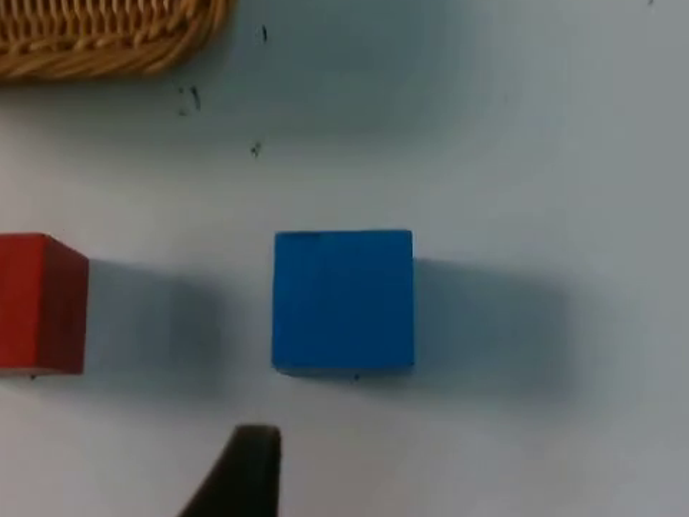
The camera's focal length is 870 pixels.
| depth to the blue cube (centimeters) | 30.3 |
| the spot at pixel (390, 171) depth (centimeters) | 36.5 |
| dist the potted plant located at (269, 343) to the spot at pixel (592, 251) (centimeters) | not in frame |
